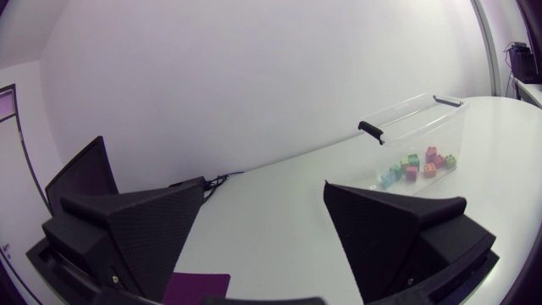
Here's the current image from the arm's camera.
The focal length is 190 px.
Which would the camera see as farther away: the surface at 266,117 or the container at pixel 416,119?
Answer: The surface at 266,117.
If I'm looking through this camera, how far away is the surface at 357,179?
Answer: 0.509m.
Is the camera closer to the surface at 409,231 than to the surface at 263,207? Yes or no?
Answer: Yes.
